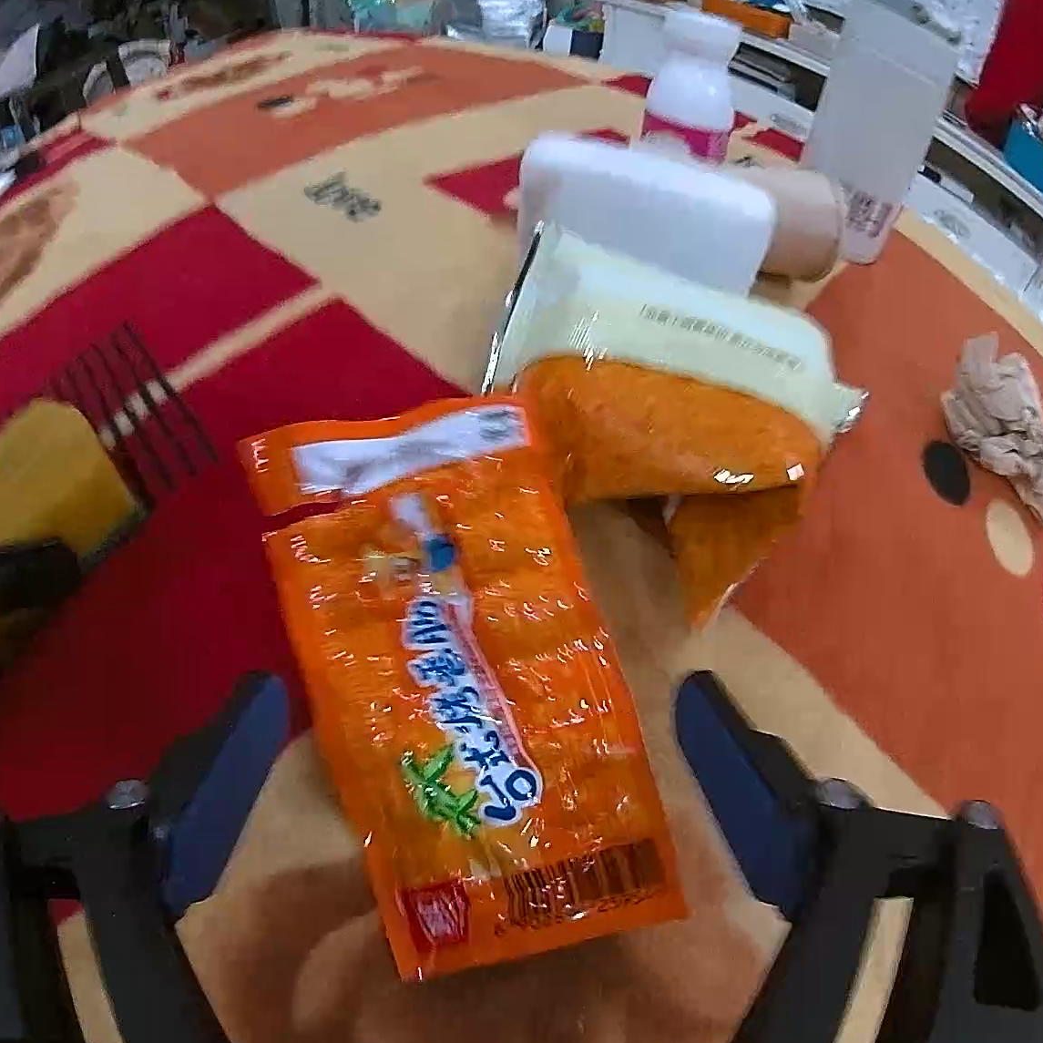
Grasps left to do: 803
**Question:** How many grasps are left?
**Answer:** There are 803 grasps left to do.

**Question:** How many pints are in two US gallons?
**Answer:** Two US gallons contain 16 US pints.

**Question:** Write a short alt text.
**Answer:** A gripper reaches toward orange snack packaging on a colorful patterned cloth, with assorted items behind it.

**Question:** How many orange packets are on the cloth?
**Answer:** There are two orange packets on the cloth.

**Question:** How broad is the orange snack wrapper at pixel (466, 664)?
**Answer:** 0.07 meters.

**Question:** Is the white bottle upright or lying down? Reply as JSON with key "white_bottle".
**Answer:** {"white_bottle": "upright"}

